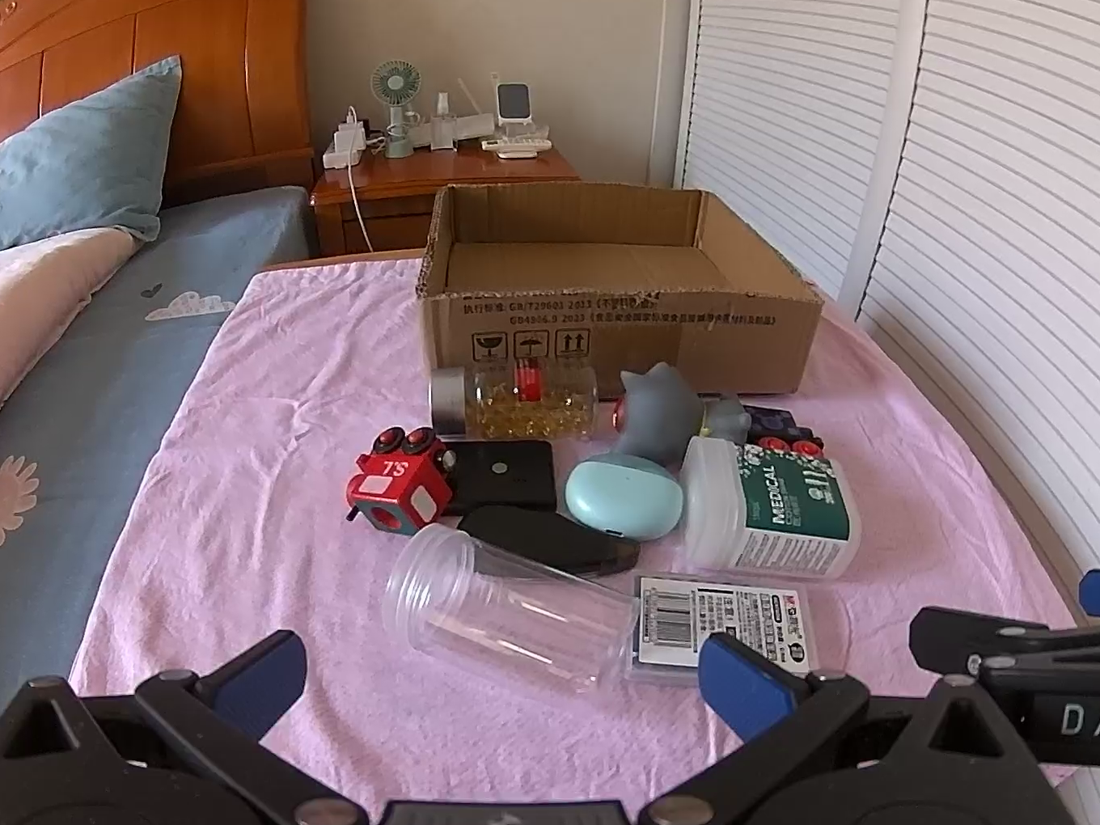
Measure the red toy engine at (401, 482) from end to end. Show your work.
Real span ≈ 5.3 cm
Edge pixels: (386, 530), (419, 428)
Apparent span = √((419 - 386)² + (530 - 428)²) = 107 px
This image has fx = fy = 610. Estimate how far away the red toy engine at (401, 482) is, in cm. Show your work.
Depth = focal length · real span / apparent span = 610 · 5.3 / 107 = 30.2 cm
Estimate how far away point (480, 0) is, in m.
0.981
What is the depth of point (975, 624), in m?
0.117
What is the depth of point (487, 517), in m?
0.296
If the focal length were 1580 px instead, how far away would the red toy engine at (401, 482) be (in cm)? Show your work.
Depth = focal length · real span / apparent span = 1580 · 5.3 / 107 = 78.3 cm
